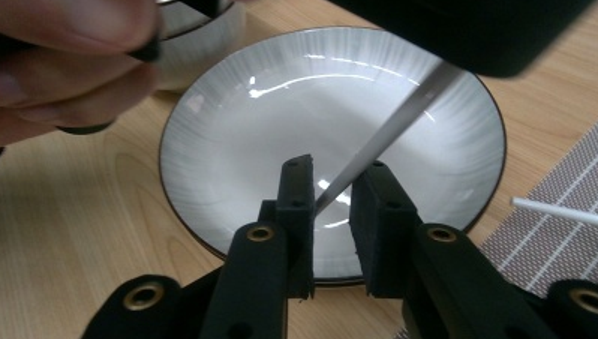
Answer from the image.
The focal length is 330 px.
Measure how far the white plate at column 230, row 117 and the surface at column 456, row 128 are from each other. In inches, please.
5.5 in.
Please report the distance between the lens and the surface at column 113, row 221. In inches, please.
7.8 in.
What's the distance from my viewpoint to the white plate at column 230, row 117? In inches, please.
8.5 in.
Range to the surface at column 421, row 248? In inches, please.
2.6 in.
